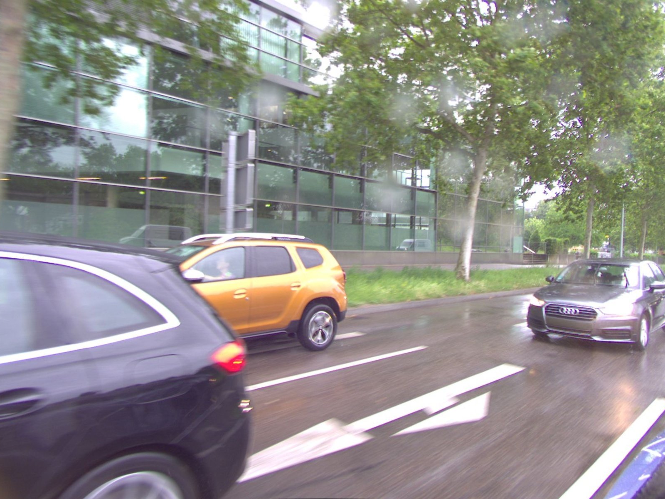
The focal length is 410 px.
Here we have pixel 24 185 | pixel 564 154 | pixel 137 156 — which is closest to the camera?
pixel 24 185

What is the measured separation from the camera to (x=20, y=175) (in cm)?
1430

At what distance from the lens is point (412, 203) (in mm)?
41961

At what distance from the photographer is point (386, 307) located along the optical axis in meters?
10.5

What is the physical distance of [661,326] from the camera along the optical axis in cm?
724

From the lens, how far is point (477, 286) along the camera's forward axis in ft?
46.7

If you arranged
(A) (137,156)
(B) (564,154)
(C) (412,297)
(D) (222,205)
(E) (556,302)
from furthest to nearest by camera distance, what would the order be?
(B) (564,154) > (A) (137,156) > (C) (412,297) > (D) (222,205) > (E) (556,302)

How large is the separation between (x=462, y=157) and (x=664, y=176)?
1365 centimetres

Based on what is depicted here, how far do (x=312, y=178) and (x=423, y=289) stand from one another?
18.3 meters

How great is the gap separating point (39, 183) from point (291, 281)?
13.7 m

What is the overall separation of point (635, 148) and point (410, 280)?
53.5ft

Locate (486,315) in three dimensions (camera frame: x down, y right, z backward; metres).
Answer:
(1.48, 3.59, -9.71)

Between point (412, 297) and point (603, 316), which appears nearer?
point (603, 316)

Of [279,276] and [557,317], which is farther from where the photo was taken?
[557,317]

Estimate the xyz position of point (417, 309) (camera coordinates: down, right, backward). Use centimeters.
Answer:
(150, 220, -1078)

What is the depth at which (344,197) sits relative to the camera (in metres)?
37.6

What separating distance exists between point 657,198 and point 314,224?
5051cm

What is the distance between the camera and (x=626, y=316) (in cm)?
630

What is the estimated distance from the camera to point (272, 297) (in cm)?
558

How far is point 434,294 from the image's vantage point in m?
12.3

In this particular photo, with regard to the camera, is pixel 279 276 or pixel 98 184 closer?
pixel 279 276

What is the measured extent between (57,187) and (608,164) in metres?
26.0

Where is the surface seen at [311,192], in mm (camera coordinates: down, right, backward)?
(-4131, -1550, -31134)
